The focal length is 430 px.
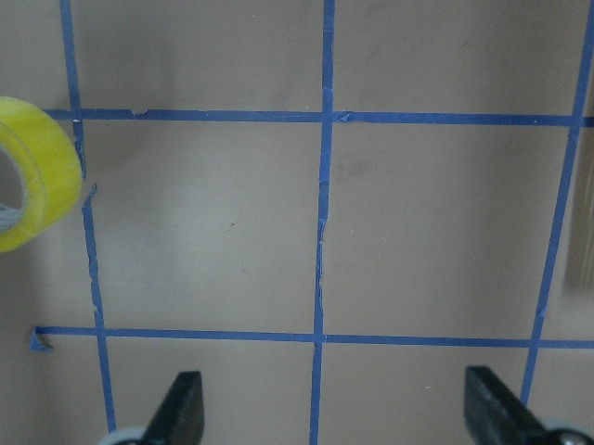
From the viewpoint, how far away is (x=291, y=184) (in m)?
0.43

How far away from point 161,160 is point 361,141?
199 millimetres

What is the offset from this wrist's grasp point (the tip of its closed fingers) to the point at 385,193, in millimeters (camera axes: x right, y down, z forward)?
(75, -87, 274)

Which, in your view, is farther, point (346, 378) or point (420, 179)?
point (346, 378)

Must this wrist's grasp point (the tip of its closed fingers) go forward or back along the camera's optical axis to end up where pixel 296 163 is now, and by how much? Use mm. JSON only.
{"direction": "forward", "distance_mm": 269}

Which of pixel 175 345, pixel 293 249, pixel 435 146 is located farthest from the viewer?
pixel 175 345

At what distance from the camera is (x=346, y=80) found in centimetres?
40.6

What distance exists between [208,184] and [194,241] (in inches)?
2.52

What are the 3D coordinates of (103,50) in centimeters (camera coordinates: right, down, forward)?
(-18.4, -16.2, 40.4)

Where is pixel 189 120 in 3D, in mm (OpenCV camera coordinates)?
(-106, -100, 420)

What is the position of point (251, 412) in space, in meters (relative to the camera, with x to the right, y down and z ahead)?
(-0.056, 0.224, 0.510)

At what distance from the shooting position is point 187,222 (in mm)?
448

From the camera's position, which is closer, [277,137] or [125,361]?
[277,137]

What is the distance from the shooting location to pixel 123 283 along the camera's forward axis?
1.538 ft

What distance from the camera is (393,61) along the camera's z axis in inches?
15.78

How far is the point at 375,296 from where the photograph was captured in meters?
0.47

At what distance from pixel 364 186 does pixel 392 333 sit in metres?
0.17

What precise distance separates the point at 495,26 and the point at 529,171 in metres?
0.14

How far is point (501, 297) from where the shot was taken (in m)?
0.46

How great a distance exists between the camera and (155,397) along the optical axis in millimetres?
508

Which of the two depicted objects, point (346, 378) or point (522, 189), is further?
point (346, 378)

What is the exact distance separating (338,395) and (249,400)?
10.4cm

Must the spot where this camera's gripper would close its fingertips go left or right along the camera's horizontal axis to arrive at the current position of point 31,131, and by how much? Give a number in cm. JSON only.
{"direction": "left", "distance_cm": 21.5}

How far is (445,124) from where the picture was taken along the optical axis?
1.361 feet

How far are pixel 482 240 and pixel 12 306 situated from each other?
516mm

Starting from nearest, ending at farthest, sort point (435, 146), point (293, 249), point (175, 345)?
1. point (435, 146)
2. point (293, 249)
3. point (175, 345)

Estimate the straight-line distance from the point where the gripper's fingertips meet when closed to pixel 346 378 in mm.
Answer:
358
